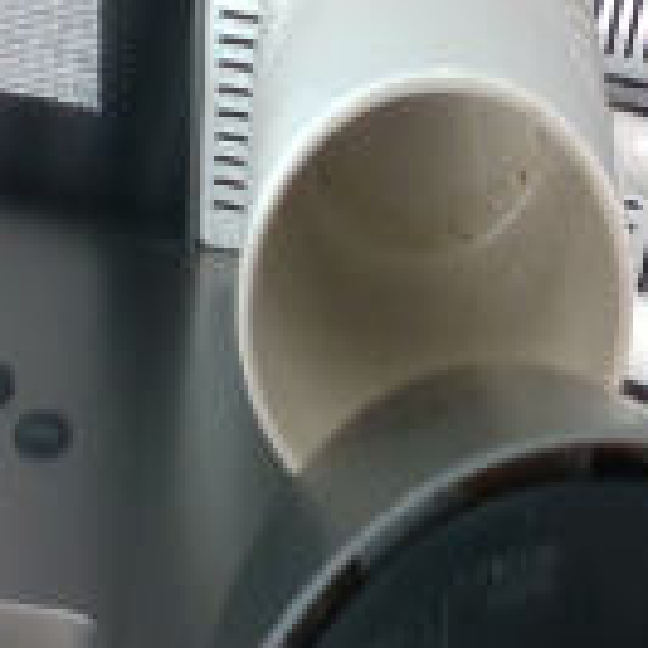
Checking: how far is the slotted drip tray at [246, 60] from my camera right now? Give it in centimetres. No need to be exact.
Around 36 cm.

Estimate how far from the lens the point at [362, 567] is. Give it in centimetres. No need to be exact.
Estimated at 12 cm.

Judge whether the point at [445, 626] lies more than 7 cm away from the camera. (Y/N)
Y

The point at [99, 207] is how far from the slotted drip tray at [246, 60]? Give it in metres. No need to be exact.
Around 0.07 m, point to point.

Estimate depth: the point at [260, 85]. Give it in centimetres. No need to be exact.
Somewhere near 32 cm.

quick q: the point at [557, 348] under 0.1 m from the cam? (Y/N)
N

